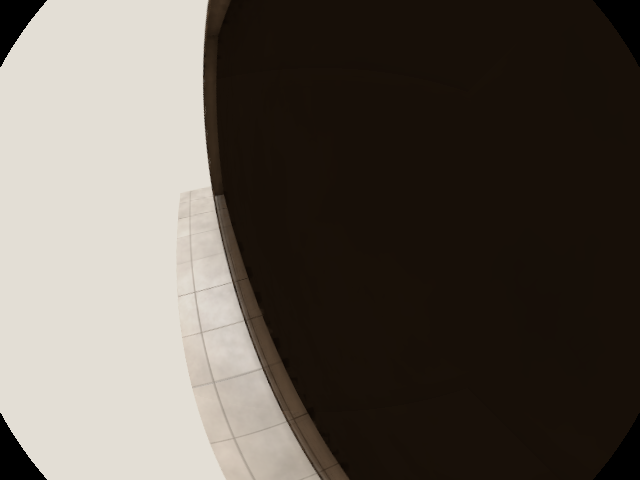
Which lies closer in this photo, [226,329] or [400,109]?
[400,109]

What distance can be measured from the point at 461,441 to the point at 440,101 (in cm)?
23.1

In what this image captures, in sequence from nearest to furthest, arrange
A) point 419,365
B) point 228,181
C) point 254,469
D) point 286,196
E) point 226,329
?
point 419,365 < point 286,196 < point 254,469 < point 226,329 < point 228,181

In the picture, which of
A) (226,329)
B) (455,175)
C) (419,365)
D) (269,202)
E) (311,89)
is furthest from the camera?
(226,329)

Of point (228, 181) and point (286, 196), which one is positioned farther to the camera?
point (228, 181)

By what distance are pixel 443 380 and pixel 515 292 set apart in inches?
3.38

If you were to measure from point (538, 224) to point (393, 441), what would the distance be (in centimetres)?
29.0

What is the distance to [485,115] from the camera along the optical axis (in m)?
0.063

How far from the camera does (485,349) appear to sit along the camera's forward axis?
8.4cm

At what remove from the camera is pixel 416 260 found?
0.123m

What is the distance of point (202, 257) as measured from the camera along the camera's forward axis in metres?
1.446

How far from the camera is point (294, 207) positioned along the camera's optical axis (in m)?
0.289

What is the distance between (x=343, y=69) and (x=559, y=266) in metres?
0.180

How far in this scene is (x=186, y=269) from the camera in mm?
1339

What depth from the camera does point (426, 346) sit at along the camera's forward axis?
125 mm

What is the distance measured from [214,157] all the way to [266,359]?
179.4 cm

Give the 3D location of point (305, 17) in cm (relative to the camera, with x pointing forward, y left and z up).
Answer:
(14.5, 1.5, 23.4)

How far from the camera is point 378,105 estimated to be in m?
0.116

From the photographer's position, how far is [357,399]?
9.88 inches

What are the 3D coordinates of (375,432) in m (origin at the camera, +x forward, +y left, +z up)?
(0.222, -0.080, -0.277)

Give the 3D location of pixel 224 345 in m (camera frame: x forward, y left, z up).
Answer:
(1.000, 0.510, -0.563)

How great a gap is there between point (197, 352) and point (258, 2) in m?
1.389

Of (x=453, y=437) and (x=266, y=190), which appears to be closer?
(x=453, y=437)
